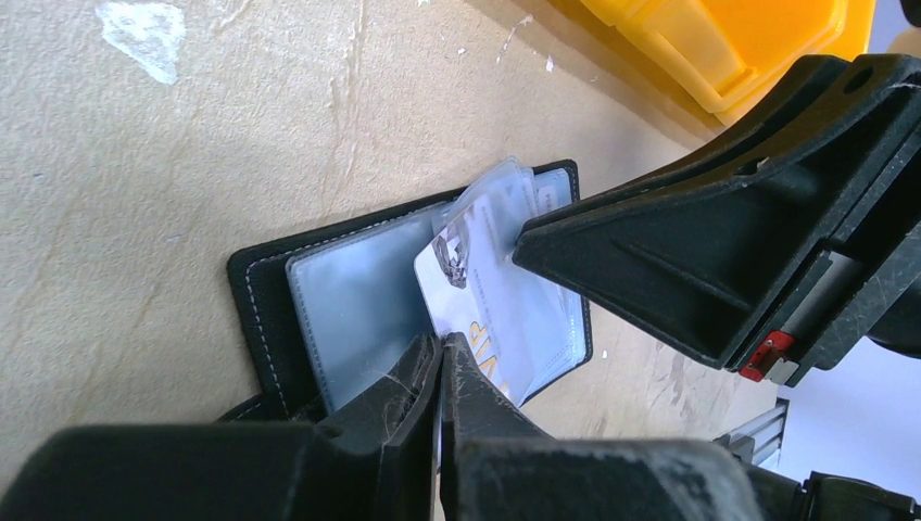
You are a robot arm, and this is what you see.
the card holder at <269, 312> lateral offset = Left: 4.7 cm.
